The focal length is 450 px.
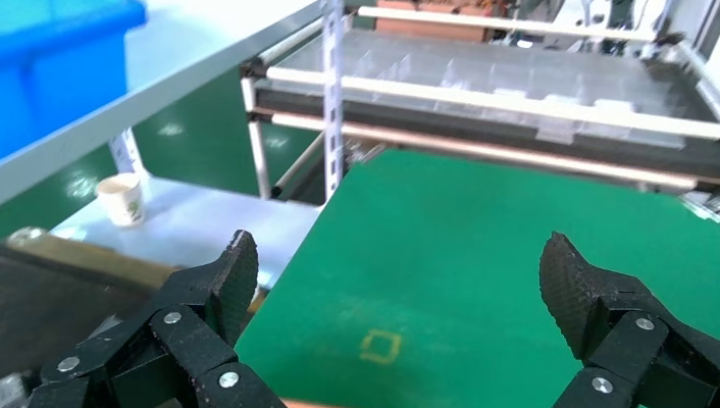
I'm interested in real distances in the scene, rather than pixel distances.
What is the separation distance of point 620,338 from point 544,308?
0.466 meters

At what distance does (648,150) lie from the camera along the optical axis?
87.2 cm

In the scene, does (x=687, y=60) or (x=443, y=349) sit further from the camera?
(x=687, y=60)

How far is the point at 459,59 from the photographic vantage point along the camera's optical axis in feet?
3.905

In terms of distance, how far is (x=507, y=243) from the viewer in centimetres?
61.8

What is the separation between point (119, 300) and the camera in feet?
2.038

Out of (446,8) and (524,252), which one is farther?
(446,8)

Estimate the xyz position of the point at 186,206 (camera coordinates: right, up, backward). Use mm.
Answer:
(-343, -6, -891)

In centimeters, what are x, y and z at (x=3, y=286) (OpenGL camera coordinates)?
(-50.4, -11.7, -63.9)

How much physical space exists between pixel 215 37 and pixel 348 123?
24.88 inches

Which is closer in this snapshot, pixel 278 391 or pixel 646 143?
pixel 278 391

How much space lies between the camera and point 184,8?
0.492 m

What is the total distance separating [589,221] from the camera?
2.161 ft

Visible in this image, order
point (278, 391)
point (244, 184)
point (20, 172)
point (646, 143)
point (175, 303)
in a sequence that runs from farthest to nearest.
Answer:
point (244, 184), point (646, 143), point (278, 391), point (20, 172), point (175, 303)

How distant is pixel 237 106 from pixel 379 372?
2.679 m

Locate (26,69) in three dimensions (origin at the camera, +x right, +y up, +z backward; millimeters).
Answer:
(-173, 69, -238)

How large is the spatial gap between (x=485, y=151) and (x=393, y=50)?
19.93 inches

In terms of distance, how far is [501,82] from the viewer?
1.076m

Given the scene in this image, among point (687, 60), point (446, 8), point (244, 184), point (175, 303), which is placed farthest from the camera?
point (244, 184)

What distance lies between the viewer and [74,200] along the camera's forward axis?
2.007 meters

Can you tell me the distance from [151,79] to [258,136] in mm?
875

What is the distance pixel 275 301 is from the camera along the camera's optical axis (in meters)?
0.533
